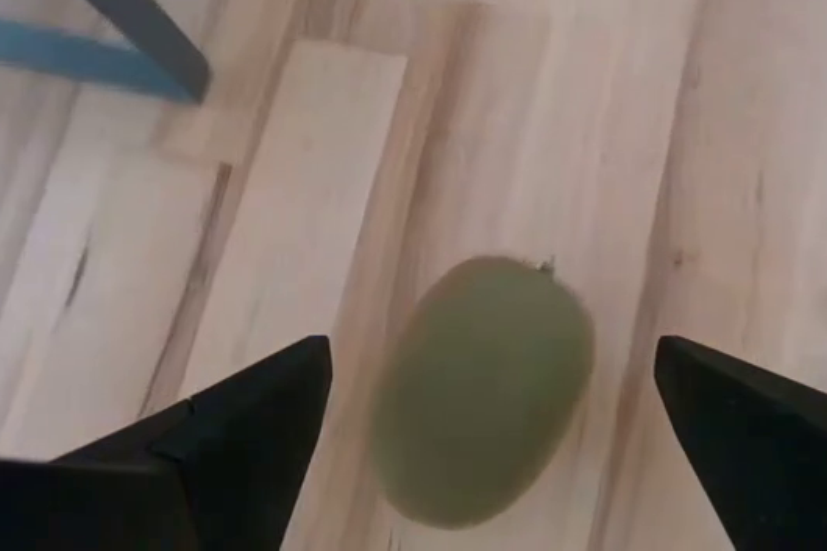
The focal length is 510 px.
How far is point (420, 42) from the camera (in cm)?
16.9
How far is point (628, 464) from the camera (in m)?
0.149
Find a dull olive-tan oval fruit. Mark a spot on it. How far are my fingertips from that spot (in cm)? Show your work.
Where the fingertips would meet: at (499, 363), depth ≈ 11.0 cm
Dull olive-tan oval fruit: at (498, 436), depth ≈ 12.9 cm
Ahead = object depth - fingertip depth = 12.9 - 11.0 = 1.9 cm
Right of the fingertips ≈ 0.2 cm
Down from the fingertips ≈ 2.2 cm
Straight-line distance = √(ahead² + right² + down²) = √(1.9² + 0.2² + 2.2²) = 2.9 cm
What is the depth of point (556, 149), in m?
0.162
